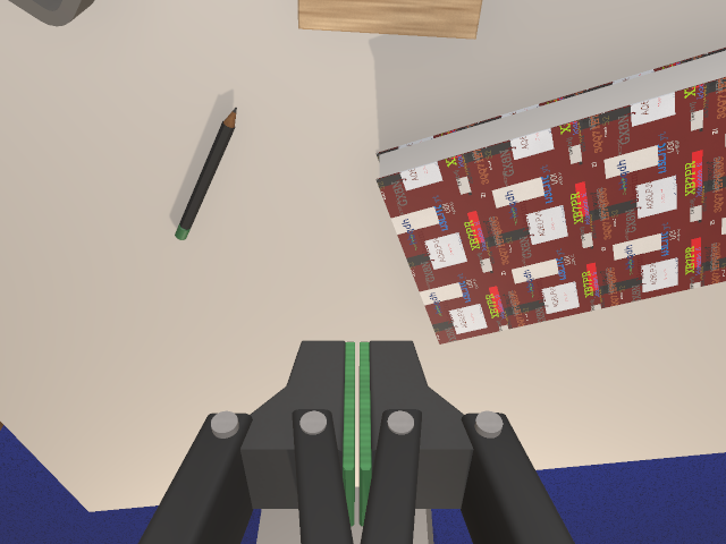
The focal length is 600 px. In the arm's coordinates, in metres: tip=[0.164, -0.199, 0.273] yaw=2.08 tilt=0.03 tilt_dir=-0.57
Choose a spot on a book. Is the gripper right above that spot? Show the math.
Book: at (567, 202)
Where the gripper would land: (368, 11)
Offset right in the image ~ 0.129 m
Offset up in the image ~ -0.110 m
Image right, in the arm's axes = (cos(yaw), sin(yaw)) = (cos(2.08), sin(2.08)) = (-0.487, 0.873)
Image up, in the arm's axes = (-sin(yaw), cos(yaw)) = (-0.873, -0.487)
Move = offset right * image right + offset up * image up = 0.129 * (-0.487, 0.873) + (-0.110) * (-0.873, -0.487) = (0.033, 0.166) m
Target = tip + move = (0.164, -0.199) + (0.033, 0.166) = (0.197, -0.033) m
Distance to move = sqrt(0.033**2 + 0.166**2) = 0.169 m
Lined up (within 0.02 m)? 0.169 >= 0.02, so no
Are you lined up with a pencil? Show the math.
Pencil: at (207, 176)
Where the gripper would land: (368, 11)
Offset right in the image ~ -0.107 m
Offset up in the image ~ -0.111 m
Image right, in the arm's axes = (cos(yaw), sin(yaw)) = (cos(2.08), sin(2.08)) = (-0.487, 0.873)
Image up, in the arm's axes = (-sin(yaw), cos(yaw)) = (-0.873, -0.487)
Move = offset right * image right + offset up * image up = -0.107 * (-0.487, 0.873) + (-0.111) * (-0.873, -0.487) = (0.149, -0.039) m
Target = tip + move = (0.164, -0.199) + (0.149, -0.039) = (0.313, -0.238) m
Distance to move = sqrt(0.149**2 + (-0.039)**2) = 0.154 m
Lined up (within 0.02 m)? 0.154 >= 0.02, so no
